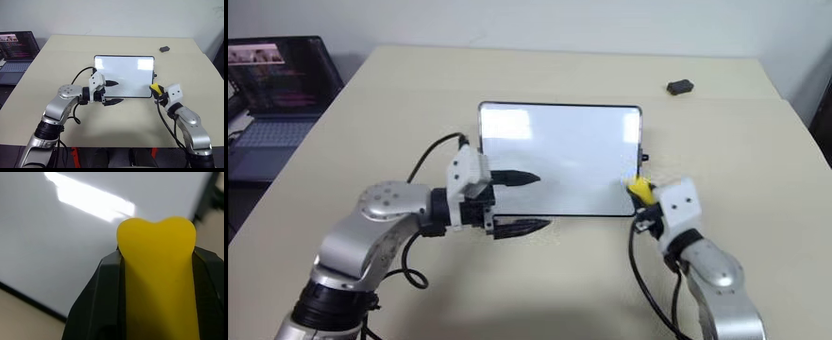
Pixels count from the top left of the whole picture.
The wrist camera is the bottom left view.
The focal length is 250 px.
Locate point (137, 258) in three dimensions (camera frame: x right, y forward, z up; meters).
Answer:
(0.010, 0.090, -0.001)

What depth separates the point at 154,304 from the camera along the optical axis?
0.288 feet

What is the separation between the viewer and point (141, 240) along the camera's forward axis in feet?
0.299

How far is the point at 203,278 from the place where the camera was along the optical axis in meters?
0.079

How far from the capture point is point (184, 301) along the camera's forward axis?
8.7 centimetres

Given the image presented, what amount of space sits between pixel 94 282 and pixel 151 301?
0.077ft

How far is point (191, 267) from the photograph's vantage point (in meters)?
0.089

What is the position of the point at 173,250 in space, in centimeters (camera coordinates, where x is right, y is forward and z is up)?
(2.3, 9.0, 0.2)

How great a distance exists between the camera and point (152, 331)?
0.086 meters

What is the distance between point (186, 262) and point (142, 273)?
0.017m

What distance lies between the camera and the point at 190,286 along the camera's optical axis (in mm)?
88

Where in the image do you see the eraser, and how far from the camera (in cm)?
(158, 291), 8.8 cm

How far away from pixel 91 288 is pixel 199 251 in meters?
0.044

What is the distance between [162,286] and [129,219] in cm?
2.8

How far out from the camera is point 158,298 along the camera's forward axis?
0.289ft
